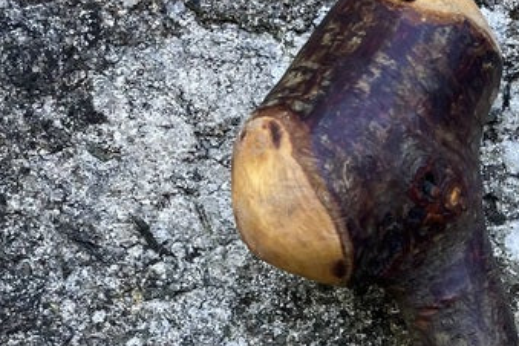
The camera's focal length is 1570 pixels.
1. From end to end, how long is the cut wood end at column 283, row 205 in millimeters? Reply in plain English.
Roughly 48 millimetres at its longest.
